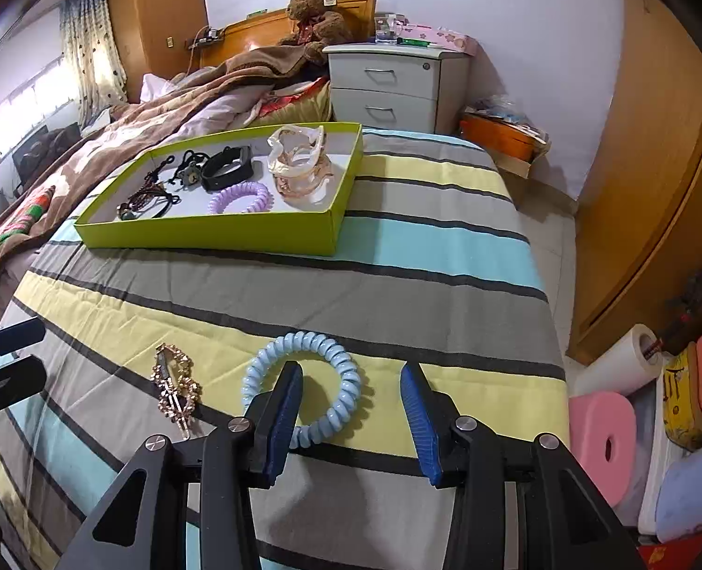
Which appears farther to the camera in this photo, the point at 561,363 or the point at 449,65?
the point at 449,65

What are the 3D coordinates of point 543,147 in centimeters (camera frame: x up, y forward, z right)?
(51.1, 78.8, 70.2)

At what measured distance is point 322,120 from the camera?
3.004ft

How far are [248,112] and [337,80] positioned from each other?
326 millimetres

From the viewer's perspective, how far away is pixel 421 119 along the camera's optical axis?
2.566 ft

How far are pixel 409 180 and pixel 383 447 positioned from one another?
0.664 feet

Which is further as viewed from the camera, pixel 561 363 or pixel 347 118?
pixel 347 118

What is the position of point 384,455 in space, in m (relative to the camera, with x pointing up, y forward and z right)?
(-0.069, 0.102, 0.014)

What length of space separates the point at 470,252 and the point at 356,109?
918 mm

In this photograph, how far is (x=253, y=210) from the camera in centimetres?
19.6

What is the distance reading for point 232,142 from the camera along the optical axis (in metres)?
0.267

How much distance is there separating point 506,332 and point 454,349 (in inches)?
1.30

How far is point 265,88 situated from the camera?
2.588 feet

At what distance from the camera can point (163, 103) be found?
3.099 feet

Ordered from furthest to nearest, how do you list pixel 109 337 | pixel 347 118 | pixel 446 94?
pixel 347 118 > pixel 446 94 > pixel 109 337

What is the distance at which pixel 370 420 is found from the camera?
112 mm

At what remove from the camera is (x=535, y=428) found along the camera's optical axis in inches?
3.97

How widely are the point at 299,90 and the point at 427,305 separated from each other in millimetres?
1021

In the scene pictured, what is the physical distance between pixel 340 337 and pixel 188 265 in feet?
0.401

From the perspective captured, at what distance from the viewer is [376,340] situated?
0.137m

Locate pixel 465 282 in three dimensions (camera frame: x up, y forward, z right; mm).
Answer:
(2, 157, 66)

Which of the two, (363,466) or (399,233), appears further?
(399,233)

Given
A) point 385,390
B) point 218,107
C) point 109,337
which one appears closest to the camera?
point 385,390
